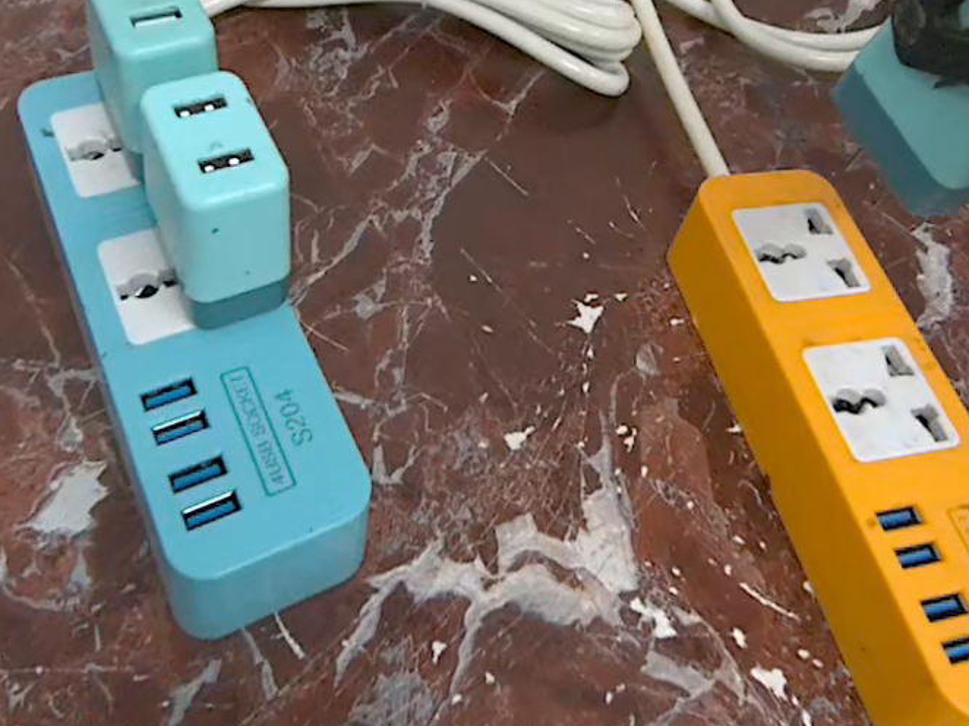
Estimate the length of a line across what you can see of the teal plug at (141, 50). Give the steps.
True span ≈ 3.2 cm
Opposite edges: (91, 58), (214, 39)
Span in pixels = √((214 - 91)² + (58 - 39)²) = 124 px
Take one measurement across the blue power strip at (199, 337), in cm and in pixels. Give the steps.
True span ≈ 4.9 cm
Opposite edges: (99, 369), (291, 309)
Span in pixels = √((291 - 99)² + (369 - 309)²) = 201 px
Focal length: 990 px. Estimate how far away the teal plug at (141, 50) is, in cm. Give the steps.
Distance = focal length · true span / span in pixels = 990 · 3.2 / 124 = 25.5 cm
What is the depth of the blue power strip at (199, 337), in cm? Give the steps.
Distance = focal length · true span / span in pixels = 990 · 4.9 / 201 = 24.1 cm
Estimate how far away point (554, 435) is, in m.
0.287
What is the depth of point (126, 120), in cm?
25.6
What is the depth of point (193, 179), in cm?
22.3
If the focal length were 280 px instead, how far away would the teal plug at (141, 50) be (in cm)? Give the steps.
Distance = focal length · true span / span in pixels = 280 · 3.2 / 124 = 7.2 cm
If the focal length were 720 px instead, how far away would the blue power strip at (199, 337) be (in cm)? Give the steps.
Distance = focal length · true span / span in pixels = 720 · 4.9 / 201 = 17.6 cm
